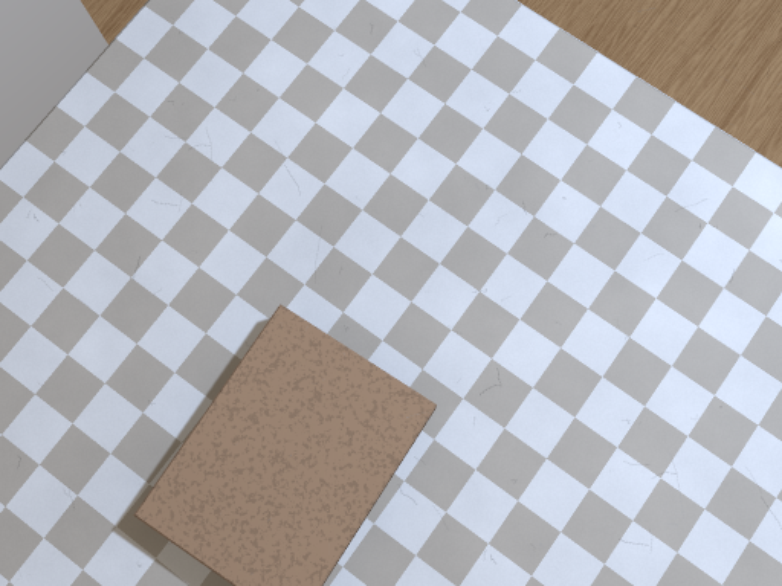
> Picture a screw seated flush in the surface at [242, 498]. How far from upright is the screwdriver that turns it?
Around 0 deg
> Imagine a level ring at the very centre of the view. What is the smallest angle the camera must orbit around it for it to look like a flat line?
Around 76 deg
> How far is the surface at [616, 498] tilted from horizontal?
Around 0 deg
